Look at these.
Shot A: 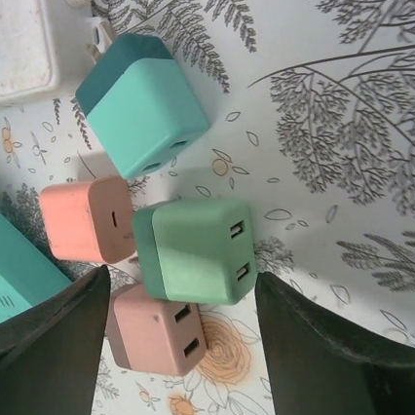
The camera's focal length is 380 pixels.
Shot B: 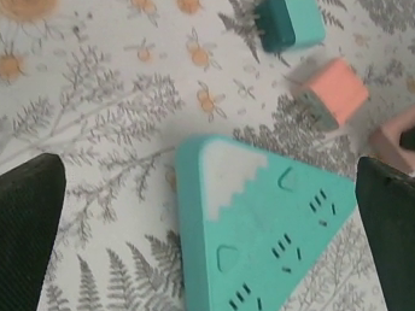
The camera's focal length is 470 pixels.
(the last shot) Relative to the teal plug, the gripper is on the left.
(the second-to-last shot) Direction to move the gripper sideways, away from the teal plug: right.
